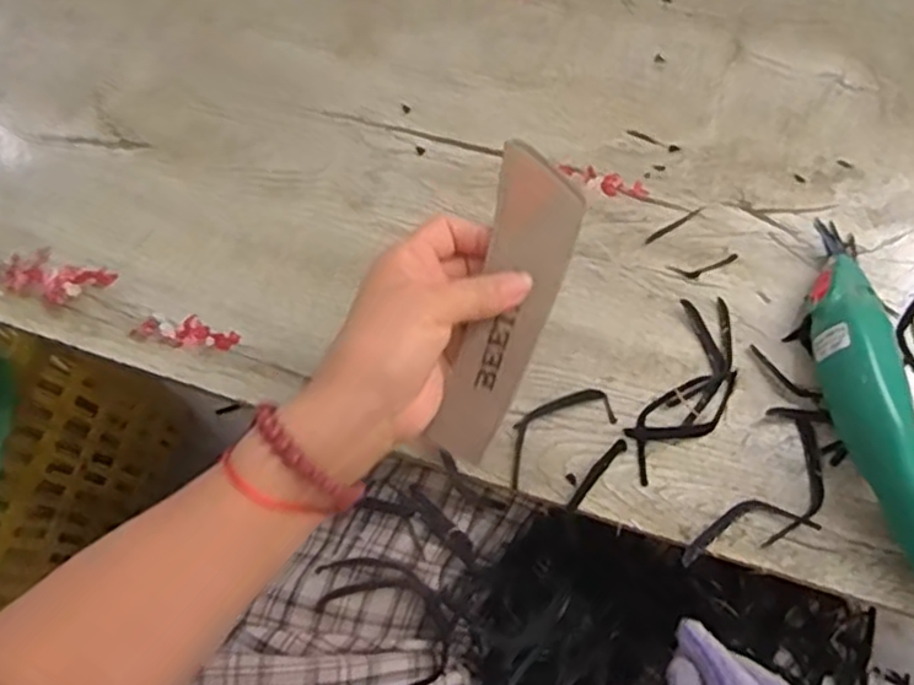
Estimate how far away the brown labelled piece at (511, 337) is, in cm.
41.0
